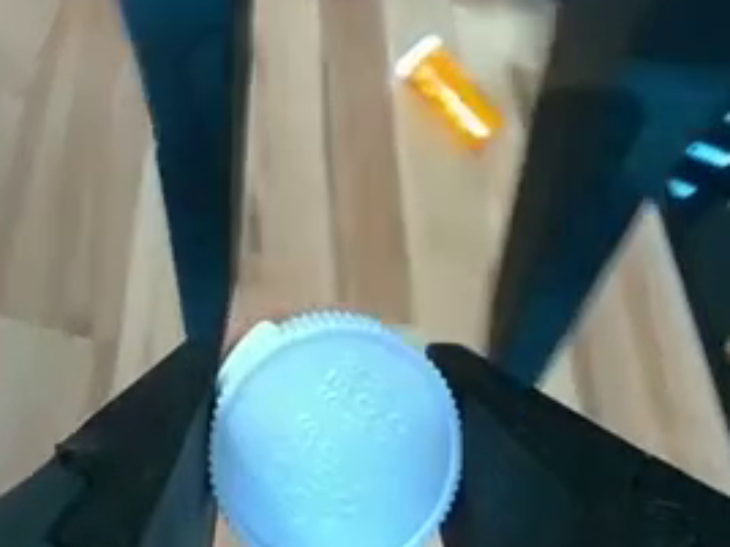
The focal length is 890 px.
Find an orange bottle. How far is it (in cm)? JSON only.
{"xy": [429, 66], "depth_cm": 47.8}
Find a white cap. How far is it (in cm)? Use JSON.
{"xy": [339, 431], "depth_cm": 9.1}
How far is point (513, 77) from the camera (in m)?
0.539
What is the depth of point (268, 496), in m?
0.090
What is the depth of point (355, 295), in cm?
38.5
